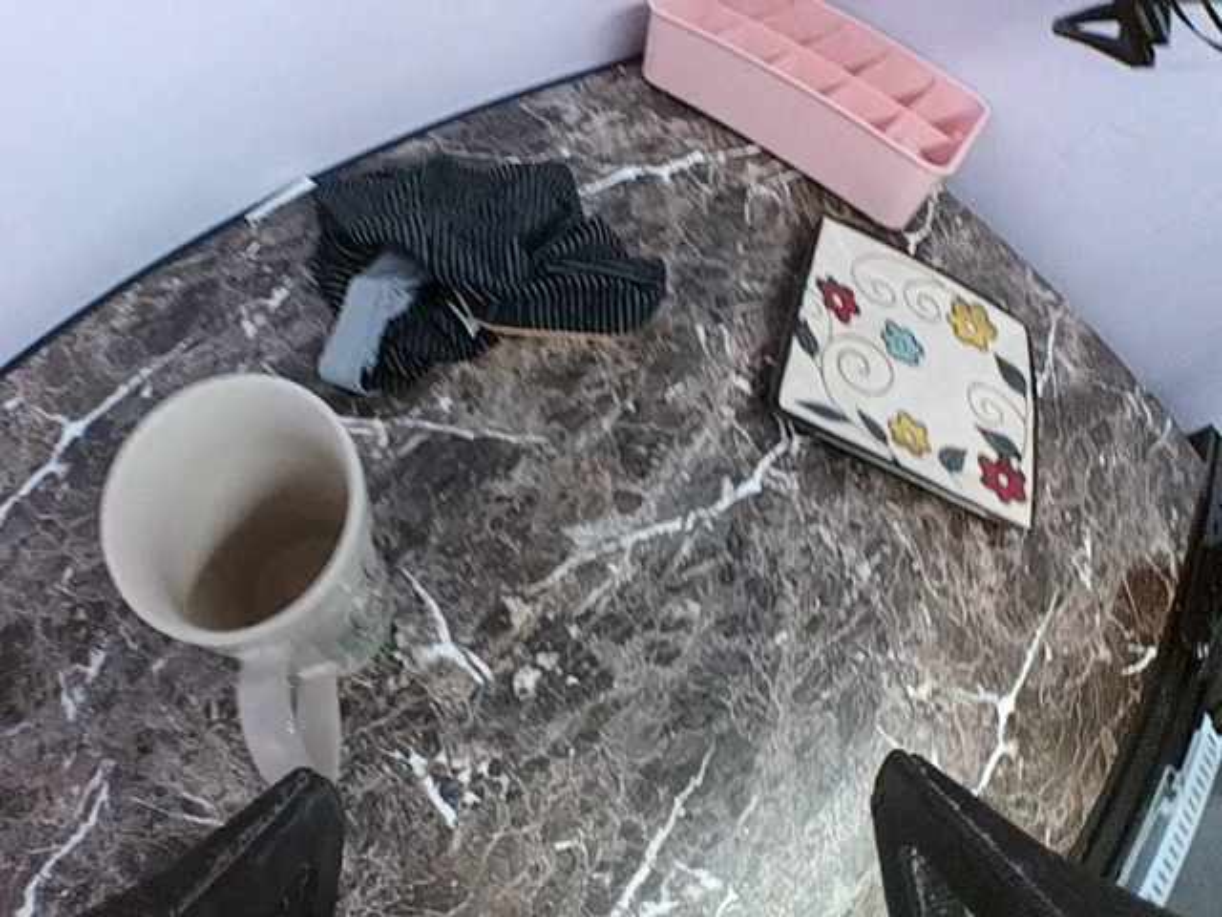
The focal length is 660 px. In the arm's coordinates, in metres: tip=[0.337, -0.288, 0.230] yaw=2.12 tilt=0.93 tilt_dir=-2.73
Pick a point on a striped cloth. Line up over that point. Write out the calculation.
Striped cloth: at (510, 256)
Where the gripper would land: (523, 796)
Error right in the picture ≈ -0.024 m
Error up in the picture ≈ 0.277 m
Picture right, in the arm's axes = (cos(yaw), sin(yaw)) = (cos(2.12), sin(2.12)) = (-0.522, 0.853)
Picture up, in the arm's axes = (-sin(yaw), cos(yaw)) = (-0.853, -0.522)
Move = error right × picture right + error up × picture up = -0.024 × (-0.522, 0.853) + 0.277 × (-0.853, -0.522) = (-0.224, -0.165) m
Goal = tip + move = (0.337, -0.288) + (-0.224, -0.165) = (0.113, -0.453) m
Distance to move = √((-0.224)² + (-0.165)²) = 0.278 m
Lined up to begin with (within 0.02 m)? 0.278 ≥ 0.02, so no
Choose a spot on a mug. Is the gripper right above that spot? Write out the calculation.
Mug: at (239, 553)
Where the gripper would land: (523, 796)
Error right in the picture ≈ -0.136 m
Error up in the picture ≈ 0.095 m
Picture right, in the arm's axes = (cos(yaw), sin(yaw)) = (cos(2.12), sin(2.12)) = (-0.522, 0.853)
Picture up, in the arm's axes = (-sin(yaw), cos(yaw)) = (-0.853, -0.522)
Move = error right × picture right + error up × picture up = -0.136 × (-0.522, 0.853) + 0.095 × (-0.853, -0.522) = (-0.010, -0.166) m
Goal = tip + move = (0.337, -0.288) + (-0.010, -0.166) = (0.327, -0.454) m
Distance to move = √((-0.010)² + (-0.166)²) = 0.166 m
Lined up (within 0.02 m)? 0.166 ≥ 0.02, so no
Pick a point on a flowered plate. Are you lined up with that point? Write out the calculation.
Flowered plate: at (905, 367)
Where the gripper would land: (523, 796)
Error right in the picture ≈ 0.254 m
Error up in the picture ≈ 0.264 m
Picture right, in the arm's axes = (cos(yaw), sin(yaw)) = (cos(2.12), sin(2.12)) = (-0.522, 0.853)
Picture up, in the arm's axes = (-sin(yaw), cos(yaw)) = (-0.853, -0.522)
Move = error right × picture right + error up × picture up = 0.254 × (-0.522, 0.853) + 0.264 × (-0.853, -0.522) = (-0.358, 0.079) m
Goal = tip + move = (0.337, -0.288) + (-0.358, 0.079) = (-0.021, -0.209) m
Distance to move = √((-0.358)² + 0.079²) = 0.367 m
Lined up (within 0.02 m)? 0.367 ≥ 0.02, so no
